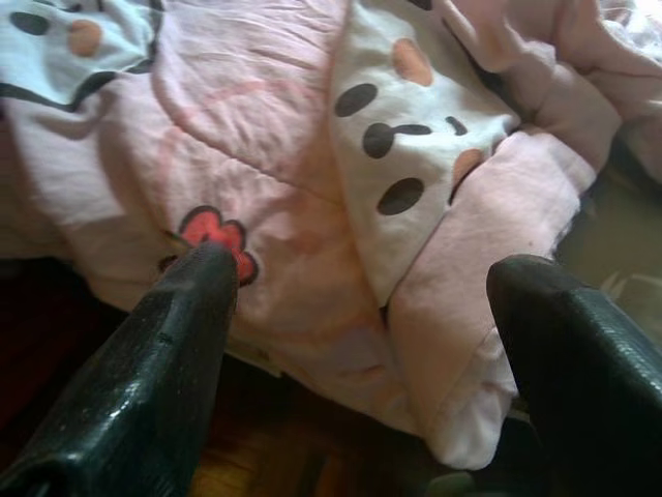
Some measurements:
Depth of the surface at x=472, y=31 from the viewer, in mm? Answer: 226 mm.
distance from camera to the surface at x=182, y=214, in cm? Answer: About 26 cm from the camera.
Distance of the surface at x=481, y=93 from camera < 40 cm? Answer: yes
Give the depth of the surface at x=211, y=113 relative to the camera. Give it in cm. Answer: That's 28 cm.
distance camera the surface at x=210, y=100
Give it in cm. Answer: Somewhere near 29 cm.
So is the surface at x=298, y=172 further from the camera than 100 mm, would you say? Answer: yes
